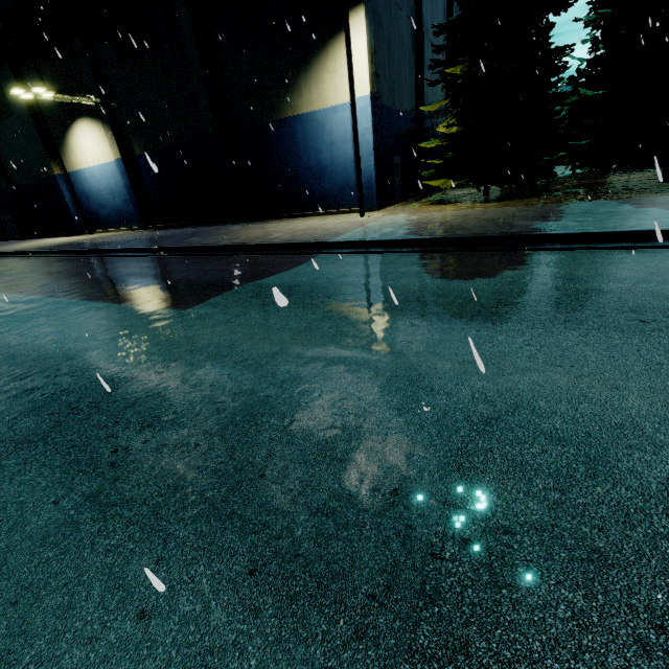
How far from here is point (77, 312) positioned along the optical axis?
7258mm

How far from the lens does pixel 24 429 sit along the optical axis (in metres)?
3.43

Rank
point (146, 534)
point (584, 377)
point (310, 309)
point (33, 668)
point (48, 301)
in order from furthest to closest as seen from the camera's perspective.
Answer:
point (48, 301)
point (310, 309)
point (584, 377)
point (146, 534)
point (33, 668)

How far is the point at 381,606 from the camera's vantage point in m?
1.65

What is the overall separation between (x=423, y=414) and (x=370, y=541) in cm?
121

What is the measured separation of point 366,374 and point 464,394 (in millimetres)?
1000

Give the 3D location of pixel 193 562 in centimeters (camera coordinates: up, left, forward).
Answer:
(-134, 82, 196)

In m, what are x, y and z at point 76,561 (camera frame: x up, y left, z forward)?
(-1.40, 1.58, 2.05)

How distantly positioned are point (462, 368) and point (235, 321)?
3.67 metres

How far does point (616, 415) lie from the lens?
2.60 metres

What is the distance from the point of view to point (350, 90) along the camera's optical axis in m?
13.8

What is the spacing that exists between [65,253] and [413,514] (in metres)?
22.0

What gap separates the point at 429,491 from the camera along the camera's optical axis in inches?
86.4

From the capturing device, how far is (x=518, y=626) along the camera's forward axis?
151 centimetres

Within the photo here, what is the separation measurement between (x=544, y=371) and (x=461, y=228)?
706 cm

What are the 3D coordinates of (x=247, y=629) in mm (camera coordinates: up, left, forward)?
(-1437, 425, 1628)

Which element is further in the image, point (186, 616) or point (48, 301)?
point (48, 301)

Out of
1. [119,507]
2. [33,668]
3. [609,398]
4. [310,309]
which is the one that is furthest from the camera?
[310,309]

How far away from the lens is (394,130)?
2038 centimetres

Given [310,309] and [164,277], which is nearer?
[310,309]

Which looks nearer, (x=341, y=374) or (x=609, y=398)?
(x=609, y=398)

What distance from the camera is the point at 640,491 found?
2.02m

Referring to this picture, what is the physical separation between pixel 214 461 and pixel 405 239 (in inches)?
300
